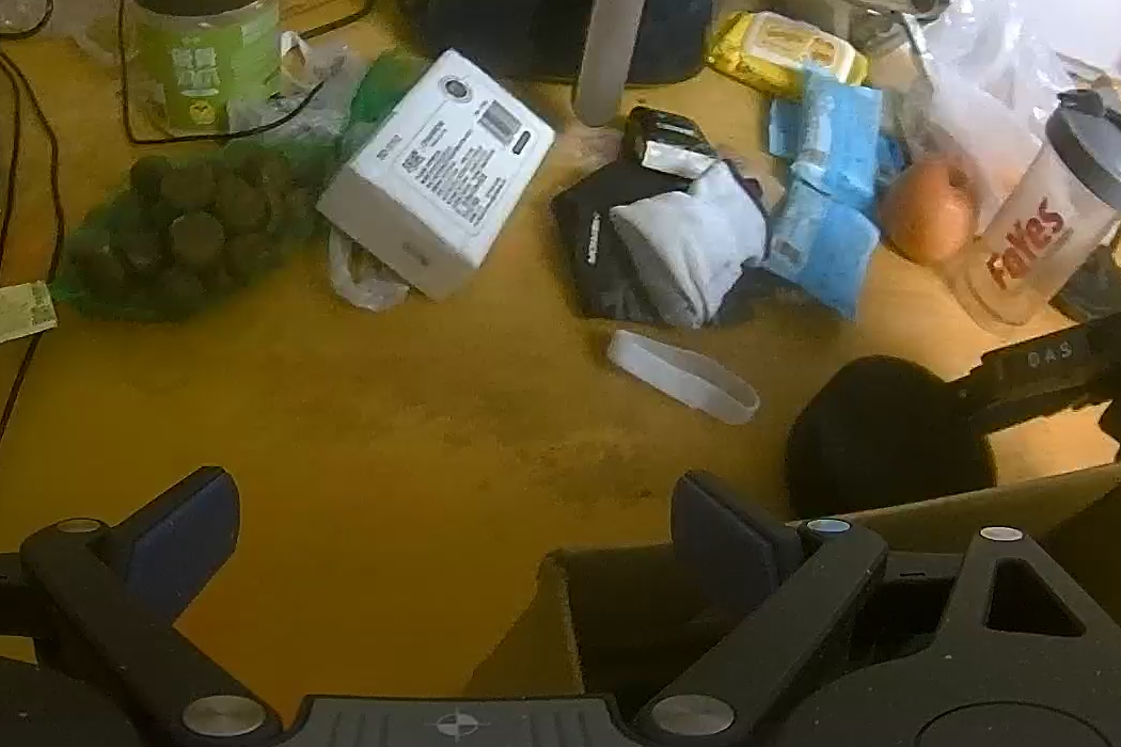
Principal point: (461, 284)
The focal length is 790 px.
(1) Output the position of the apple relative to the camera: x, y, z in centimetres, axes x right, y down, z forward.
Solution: (32.9, -5.8, 47.8)
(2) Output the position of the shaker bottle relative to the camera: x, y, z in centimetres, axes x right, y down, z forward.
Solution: (38.0, -4.9, 40.2)
